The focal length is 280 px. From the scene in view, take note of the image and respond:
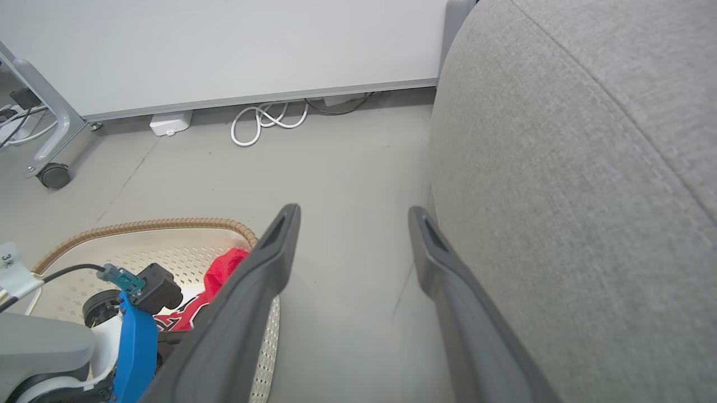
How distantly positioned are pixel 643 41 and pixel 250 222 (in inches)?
20.60

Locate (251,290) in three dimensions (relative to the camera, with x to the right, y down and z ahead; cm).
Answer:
(-2.7, 2.3, 7.1)

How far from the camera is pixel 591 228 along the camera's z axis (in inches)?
4.10

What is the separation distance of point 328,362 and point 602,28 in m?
0.412

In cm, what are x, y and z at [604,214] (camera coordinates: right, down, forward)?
(9.6, 0.5, 10.1)

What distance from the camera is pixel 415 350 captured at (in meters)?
0.354

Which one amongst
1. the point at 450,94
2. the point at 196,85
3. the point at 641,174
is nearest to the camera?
the point at 641,174

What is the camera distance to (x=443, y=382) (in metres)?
0.329

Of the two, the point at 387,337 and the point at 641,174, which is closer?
the point at 641,174

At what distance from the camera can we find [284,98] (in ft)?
2.116

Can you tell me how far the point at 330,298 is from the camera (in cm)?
40.7

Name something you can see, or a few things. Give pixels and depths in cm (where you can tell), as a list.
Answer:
- castor [54,174]: 60.6 cm
- coiled white cable [264,120]

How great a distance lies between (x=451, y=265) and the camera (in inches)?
2.96

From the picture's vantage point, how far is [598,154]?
0.361 feet

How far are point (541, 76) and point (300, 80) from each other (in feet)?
1.814

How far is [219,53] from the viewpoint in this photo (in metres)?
0.560

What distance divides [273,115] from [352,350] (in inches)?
23.00

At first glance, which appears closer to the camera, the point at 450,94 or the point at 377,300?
the point at 450,94
